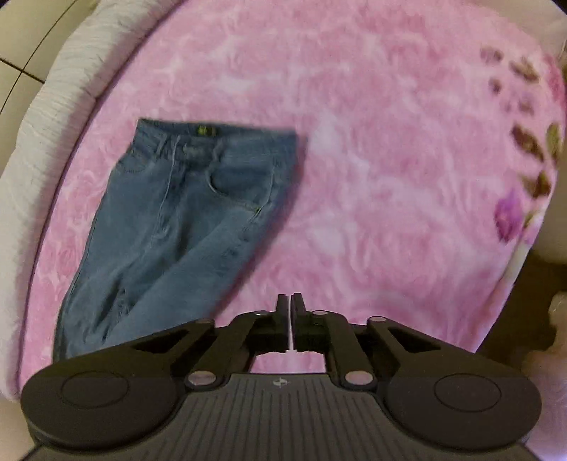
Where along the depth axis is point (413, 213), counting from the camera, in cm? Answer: 27.8 cm
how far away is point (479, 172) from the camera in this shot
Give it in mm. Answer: 252 mm
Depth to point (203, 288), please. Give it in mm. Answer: 342 mm
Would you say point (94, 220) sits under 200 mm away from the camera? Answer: nope
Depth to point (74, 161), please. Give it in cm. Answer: 52.8 cm
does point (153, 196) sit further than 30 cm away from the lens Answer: yep
